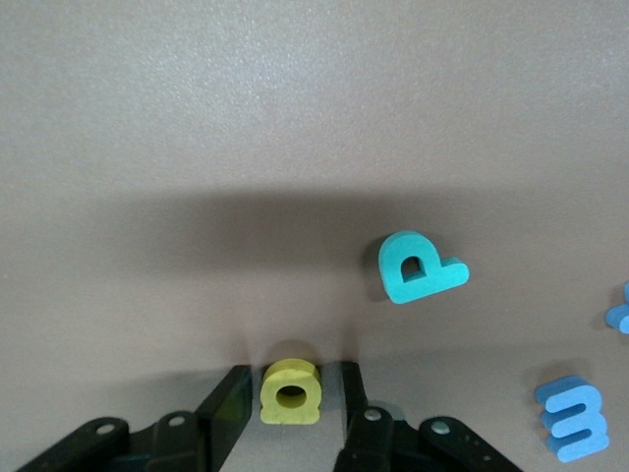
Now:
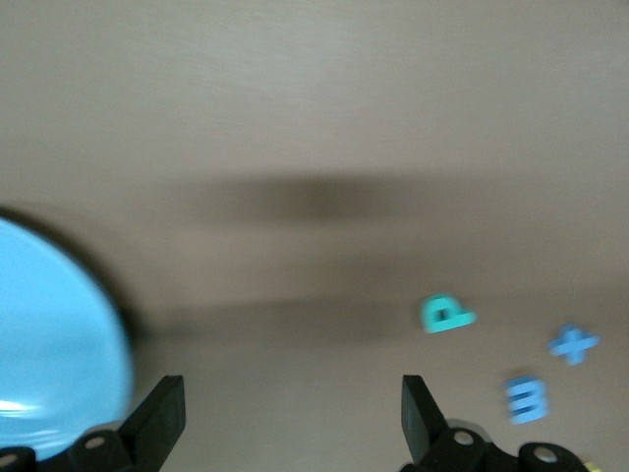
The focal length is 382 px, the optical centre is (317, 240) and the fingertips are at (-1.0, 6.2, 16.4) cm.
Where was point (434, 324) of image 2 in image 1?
[400, 286]
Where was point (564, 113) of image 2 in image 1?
out of view
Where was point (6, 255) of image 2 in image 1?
out of view
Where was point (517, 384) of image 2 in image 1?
[558, 393]
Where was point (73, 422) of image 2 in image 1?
out of view
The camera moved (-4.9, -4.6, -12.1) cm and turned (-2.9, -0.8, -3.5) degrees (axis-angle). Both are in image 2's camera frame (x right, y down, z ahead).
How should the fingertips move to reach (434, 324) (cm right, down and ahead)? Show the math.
Same point in image 1: (400, 286)
Lens distortion: small
Corrected for the turn = (400, 286) rotated by (2.9, 0.8, 3.5) degrees = (403, 272)
Disparity in y = 272 − 324 = -52 px
Pixels from centre = 272 − 240 = 32 px
Depth = (focal length × move down − pixels from centre × move ahead) / disparity = (382 × (-4.6) − 32 × (-12.1)) / (-52) = (-1757.2 − (-387.2)) / (-52) = -1370 / (-52) = 26.3 cm
Right of the camera = (x − centre x) × depth / focal length = (434 − 317) × 26.3 / 382 = 8.1 cm
Down from the camera = (y − centre y) × depth / focal length = (324 − 240) × 26.3 / 382 = 5.8 cm
Offset = (right, down, depth) − fingertips = (8.1, 5.8, 26.3) − (-1.0, 6.2, 16.4) = (9.1, -0.4, 9.9) cm
Between the fingers? no
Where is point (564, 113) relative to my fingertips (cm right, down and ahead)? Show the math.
Same point in image 1: out of view, so can't triangulate
Depth by eye ≈ 22.9 cm
Right of the camera ≈ 15.0 cm
Down from the camera ≈ -7.7 cm
Offset = (right, down, depth) − fingertips = (15.0, -7.7, 22.9) − (-1.0, 6.2, 16.4) = (16.0, -13.9, 6.5) cm
Between the fingers? no
